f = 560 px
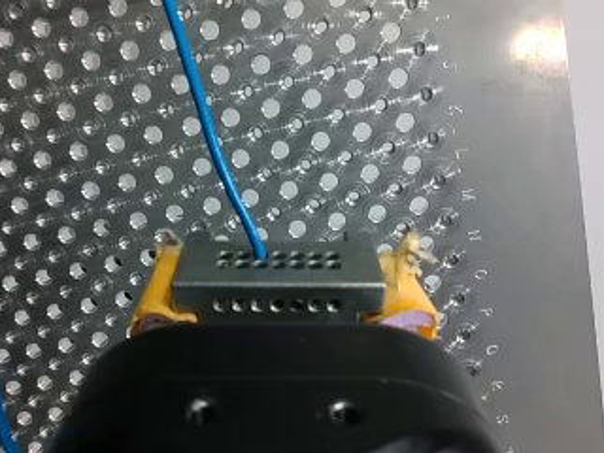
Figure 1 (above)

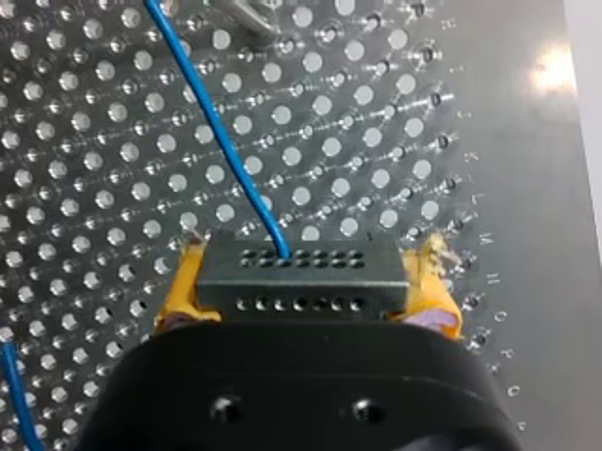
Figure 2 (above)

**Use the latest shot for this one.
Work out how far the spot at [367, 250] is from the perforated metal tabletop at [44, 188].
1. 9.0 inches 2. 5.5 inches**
1

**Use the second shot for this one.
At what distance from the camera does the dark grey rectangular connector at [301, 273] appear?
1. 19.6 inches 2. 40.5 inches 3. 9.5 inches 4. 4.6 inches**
4

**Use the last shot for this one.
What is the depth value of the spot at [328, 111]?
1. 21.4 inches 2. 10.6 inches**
2

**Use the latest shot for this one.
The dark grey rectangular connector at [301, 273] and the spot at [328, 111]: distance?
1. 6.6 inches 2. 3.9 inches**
1

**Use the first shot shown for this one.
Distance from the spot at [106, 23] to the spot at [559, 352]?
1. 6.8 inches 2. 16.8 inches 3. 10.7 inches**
3

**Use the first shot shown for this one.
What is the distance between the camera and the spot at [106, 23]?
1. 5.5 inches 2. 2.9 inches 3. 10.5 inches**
3

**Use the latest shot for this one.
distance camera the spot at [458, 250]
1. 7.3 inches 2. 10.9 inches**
2

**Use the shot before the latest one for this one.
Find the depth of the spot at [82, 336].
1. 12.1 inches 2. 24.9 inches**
1

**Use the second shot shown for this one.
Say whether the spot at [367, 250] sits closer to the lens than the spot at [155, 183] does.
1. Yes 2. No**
1

